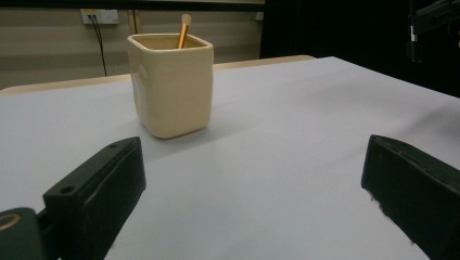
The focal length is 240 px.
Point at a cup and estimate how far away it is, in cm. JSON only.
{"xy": [170, 82], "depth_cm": 25.1}
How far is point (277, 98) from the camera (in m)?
0.428
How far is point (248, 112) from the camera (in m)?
0.374
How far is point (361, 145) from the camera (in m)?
0.319
